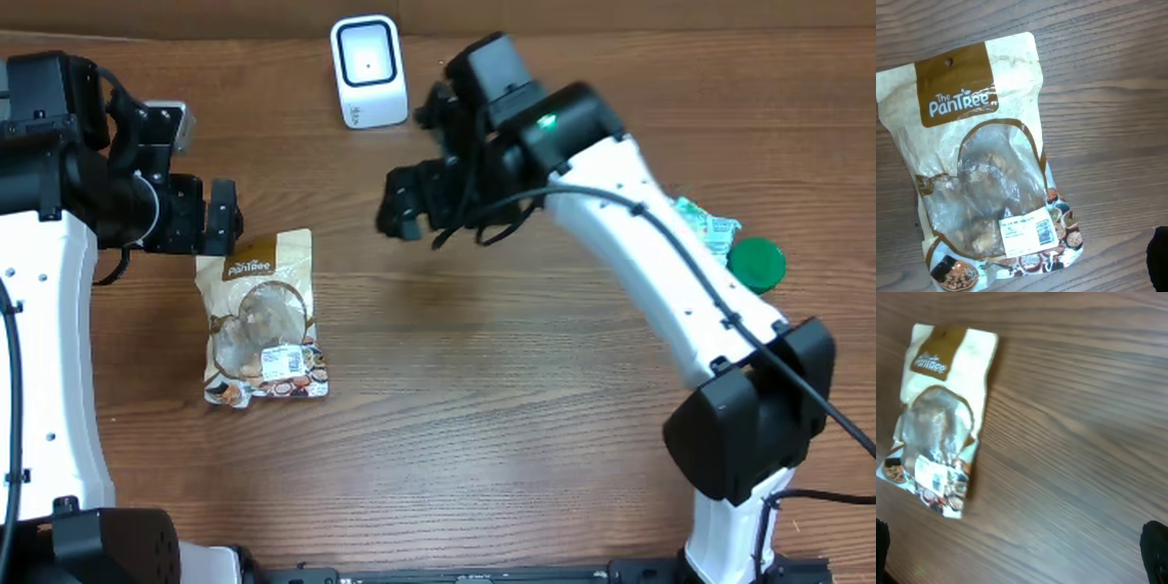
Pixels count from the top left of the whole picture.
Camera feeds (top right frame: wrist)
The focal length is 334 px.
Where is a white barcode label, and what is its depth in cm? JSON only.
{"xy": [1030, 235], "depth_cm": 30.2}
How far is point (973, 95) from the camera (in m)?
0.291
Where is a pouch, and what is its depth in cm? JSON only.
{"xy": [980, 172], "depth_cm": 30.1}
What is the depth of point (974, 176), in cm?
30.1
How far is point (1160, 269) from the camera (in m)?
0.090
